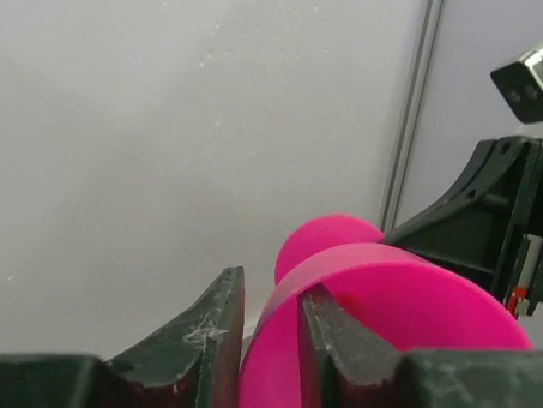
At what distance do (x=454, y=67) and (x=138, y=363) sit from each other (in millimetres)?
874

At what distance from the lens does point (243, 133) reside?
67.4cm

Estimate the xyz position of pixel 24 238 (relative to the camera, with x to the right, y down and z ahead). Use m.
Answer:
(-0.278, 0.039, 0.525)

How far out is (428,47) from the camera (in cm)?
84.8

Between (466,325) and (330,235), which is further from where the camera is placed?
(330,235)

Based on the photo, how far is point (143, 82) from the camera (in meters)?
0.55

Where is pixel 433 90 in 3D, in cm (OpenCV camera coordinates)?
(29.9, -20.9, 87.0)

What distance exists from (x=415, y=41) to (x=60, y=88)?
2.031 ft

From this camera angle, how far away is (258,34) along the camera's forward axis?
63.0 centimetres

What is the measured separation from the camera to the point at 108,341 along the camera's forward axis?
0.65m

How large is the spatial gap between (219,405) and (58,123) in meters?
0.48

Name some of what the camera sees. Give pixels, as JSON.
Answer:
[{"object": "pink wine glass wall", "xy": [396, 309]}]

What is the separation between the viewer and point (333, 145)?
810mm

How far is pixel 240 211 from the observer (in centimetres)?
72.6

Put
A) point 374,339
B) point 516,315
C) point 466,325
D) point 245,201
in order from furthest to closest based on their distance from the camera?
point 245,201, point 516,315, point 466,325, point 374,339

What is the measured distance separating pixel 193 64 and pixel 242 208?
233mm

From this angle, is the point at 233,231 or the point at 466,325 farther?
the point at 233,231

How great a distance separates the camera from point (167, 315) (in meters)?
0.70
